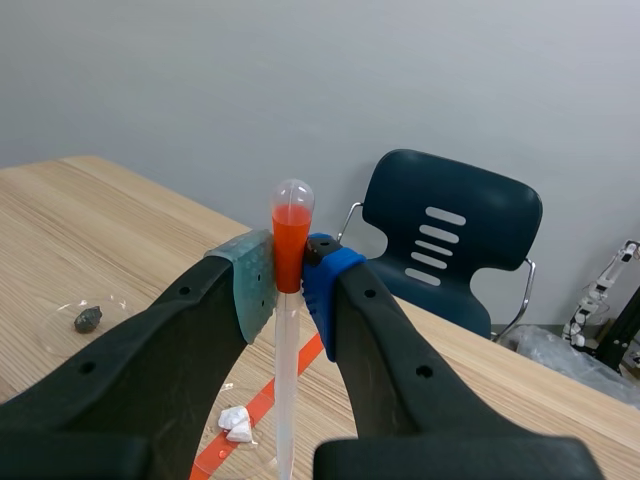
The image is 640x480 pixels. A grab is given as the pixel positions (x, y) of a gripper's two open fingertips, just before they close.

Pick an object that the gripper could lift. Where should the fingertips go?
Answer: [[207, 436], [260, 423]]

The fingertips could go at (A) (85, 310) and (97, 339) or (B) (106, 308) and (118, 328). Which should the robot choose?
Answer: A

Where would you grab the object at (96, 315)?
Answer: [[76, 310], [99, 342]]

